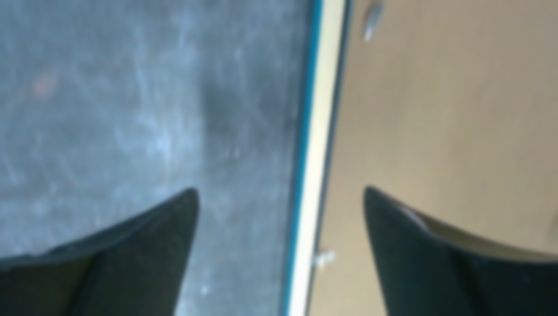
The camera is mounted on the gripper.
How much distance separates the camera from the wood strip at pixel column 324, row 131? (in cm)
21.3 centimeters
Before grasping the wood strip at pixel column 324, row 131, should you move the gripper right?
Yes
